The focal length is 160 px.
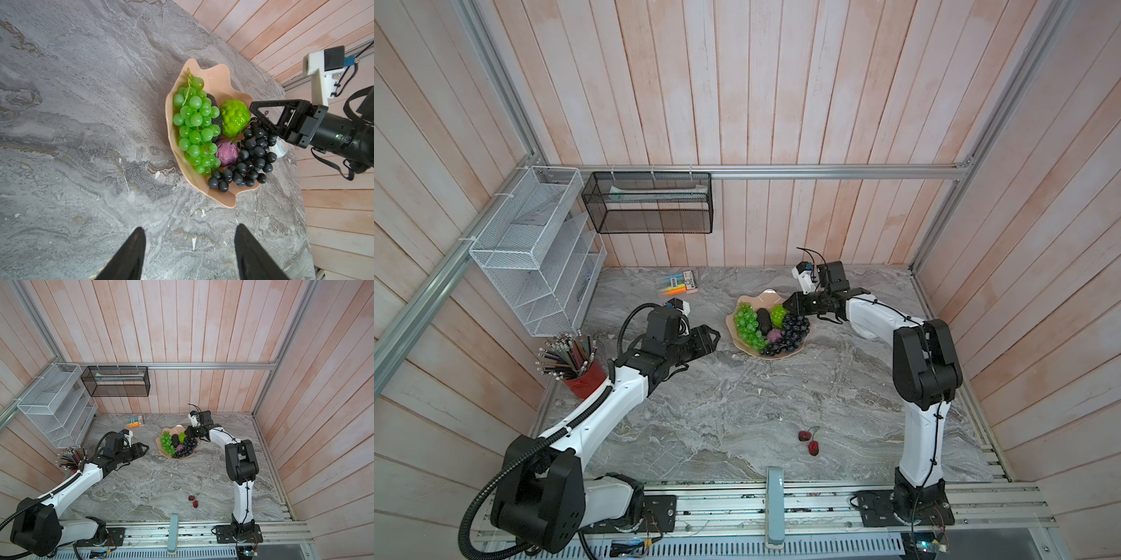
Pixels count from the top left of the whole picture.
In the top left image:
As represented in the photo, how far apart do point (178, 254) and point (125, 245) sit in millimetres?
213

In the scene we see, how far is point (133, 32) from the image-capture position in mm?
284

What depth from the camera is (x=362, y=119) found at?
0.742 ft

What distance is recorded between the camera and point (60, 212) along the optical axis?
0.586ft

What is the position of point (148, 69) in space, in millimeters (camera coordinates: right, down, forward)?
(-70, -119, 287)

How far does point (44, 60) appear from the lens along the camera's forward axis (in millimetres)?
200

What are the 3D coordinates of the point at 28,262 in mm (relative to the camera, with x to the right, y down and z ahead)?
(-157, 114, 157)

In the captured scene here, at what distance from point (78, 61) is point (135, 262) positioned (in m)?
0.25

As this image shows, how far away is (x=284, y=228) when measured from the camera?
1.497 feet

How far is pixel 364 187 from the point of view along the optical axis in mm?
516

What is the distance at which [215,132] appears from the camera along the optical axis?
243mm

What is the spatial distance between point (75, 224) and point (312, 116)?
0.34 meters

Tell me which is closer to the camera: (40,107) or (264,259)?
(264,259)

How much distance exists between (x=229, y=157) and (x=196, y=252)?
16.5cm

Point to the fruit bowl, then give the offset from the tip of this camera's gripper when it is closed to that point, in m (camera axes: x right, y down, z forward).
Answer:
[215, 75], offset (0.053, -0.171, 0.214)

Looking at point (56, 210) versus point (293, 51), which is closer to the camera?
point (56, 210)

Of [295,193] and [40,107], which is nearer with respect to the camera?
[40,107]

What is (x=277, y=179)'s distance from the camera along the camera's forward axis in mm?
488
